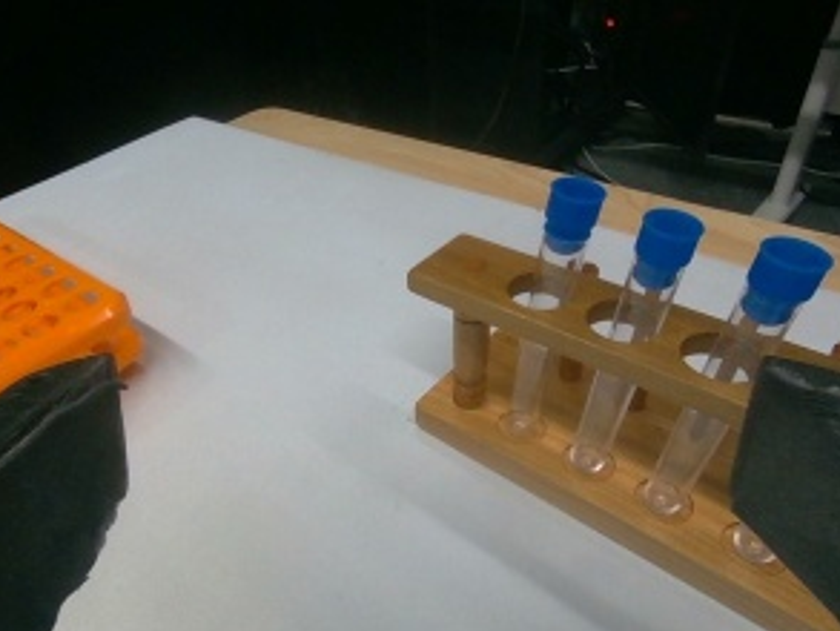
### How long would a straight line from the blue-capped test tube @ column 666, row 245 to the blue cap @ column 792, row 265 be?
approx. 30 mm

### Estimate the physical length of the blue cap @ column 792, row 265 from the picture.
approx. 22 mm

### Find the depth of the blue cap @ column 792, row 265.
approx. 152 mm

### For my lab report, what is the width of the blue cap @ column 792, row 265?
approx. 15 mm

